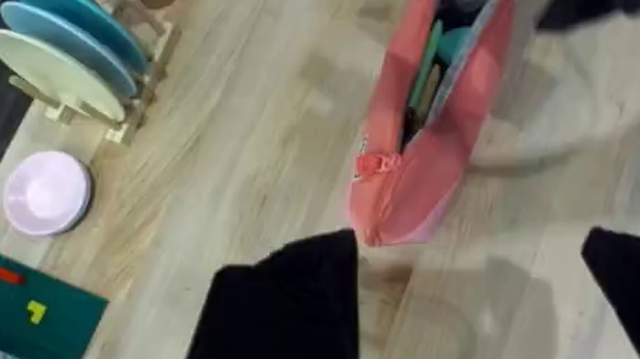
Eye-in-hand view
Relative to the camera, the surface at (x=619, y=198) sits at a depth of 41.5 cm.
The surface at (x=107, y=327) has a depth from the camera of 45.8 cm.
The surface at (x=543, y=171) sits 43.1 cm from the camera.
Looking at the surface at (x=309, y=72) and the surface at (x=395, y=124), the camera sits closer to the surface at (x=395, y=124).
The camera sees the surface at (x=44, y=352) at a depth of 45.6 cm.
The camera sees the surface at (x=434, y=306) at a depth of 41.7 cm.
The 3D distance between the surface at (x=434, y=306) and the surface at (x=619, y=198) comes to 18.1 cm.
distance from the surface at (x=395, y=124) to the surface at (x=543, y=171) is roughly 15.7 cm
